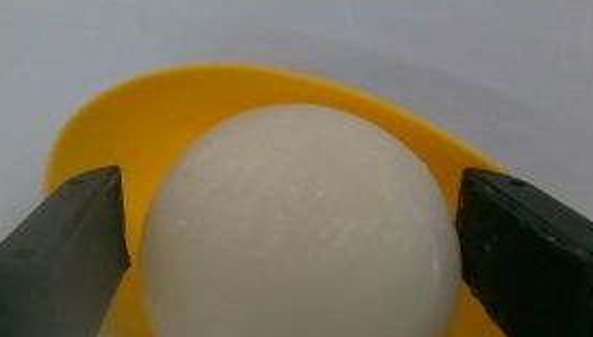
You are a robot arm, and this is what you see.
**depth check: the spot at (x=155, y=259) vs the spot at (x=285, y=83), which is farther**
Probably the spot at (x=285, y=83).

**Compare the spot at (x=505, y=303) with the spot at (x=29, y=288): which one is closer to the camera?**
The spot at (x=29, y=288), it seems.

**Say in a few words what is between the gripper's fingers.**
A smooth, rounded off-white object

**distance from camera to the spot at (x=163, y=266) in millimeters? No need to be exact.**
It's roughly 76 mm from the lens.

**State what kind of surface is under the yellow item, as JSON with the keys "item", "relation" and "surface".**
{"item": "yellow item", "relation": "on", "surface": "plain pale grey surface"}

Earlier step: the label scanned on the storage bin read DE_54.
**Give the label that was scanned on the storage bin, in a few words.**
DE_54

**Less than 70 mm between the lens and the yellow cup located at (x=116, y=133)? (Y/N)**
N

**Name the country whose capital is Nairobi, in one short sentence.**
Nairobi is the capital of Kenya.

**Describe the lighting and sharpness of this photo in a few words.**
Dim, soft light; slightly blurry

